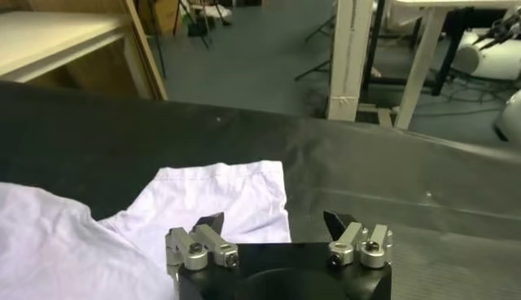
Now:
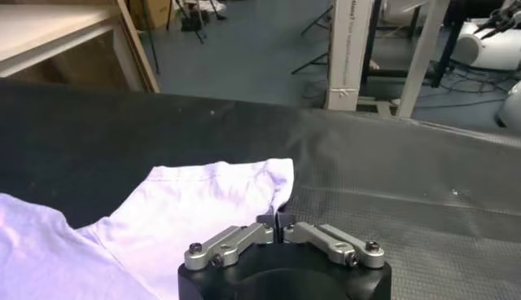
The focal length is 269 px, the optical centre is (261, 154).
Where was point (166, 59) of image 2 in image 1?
[172, 64]
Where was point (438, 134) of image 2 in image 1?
[420, 143]
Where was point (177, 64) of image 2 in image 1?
[182, 69]
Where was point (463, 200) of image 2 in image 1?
[435, 200]
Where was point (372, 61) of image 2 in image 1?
[374, 69]
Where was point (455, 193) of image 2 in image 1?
[429, 195]
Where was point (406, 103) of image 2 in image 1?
[405, 111]
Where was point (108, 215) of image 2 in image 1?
[124, 209]
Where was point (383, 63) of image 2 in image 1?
[384, 70]
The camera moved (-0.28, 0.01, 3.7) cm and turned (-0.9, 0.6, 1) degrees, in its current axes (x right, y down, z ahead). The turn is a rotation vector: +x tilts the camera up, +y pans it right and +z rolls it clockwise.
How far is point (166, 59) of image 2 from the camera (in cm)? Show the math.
Same point in image 1: (172, 64)
Lens distortion: small
Corrected for the turn = (172, 64) rotated by (0.9, -0.6, -1) degrees = (167, 61)
Parallax in y = 61 − 59 = 2 px, too small to triangulate
Estimated depth ≈ 269.7 cm
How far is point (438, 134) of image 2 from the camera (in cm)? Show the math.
Same point in image 1: (420, 143)
Lens distortion: small
Corrected for the turn = (420, 143) rotated by (0.9, -0.6, -1) degrees = (416, 136)
Parallax in x = 416 − 438 = -22 px
Pixels from centre = 416 − 261 = 155 px
Depth = (focal length × move right − pixels from centre × move ahead) ÷ parallax = (269 × (-0.28) − 155 × 3.7) ÷ (-22) = (-75.32 − 573.5) ÷ (-22) = -648.82 ÷ (-22) = 29.5 cm
